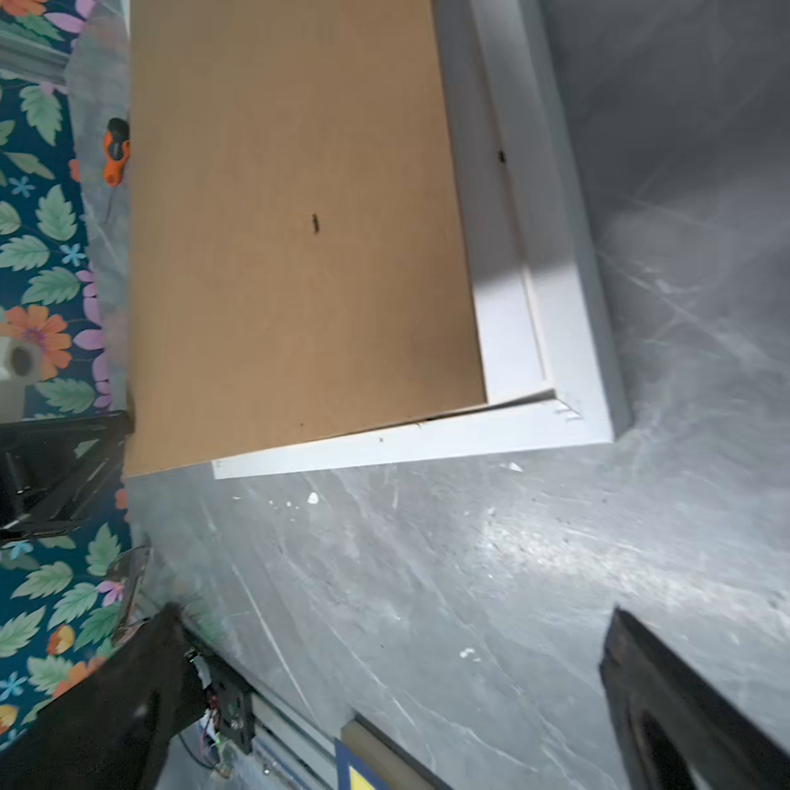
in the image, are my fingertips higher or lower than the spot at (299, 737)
Higher
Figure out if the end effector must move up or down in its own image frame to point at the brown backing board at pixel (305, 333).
Up
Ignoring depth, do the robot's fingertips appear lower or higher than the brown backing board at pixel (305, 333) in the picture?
Lower
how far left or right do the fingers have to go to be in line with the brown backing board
2.9 centimetres left
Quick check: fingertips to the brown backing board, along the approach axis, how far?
9.7 centimetres
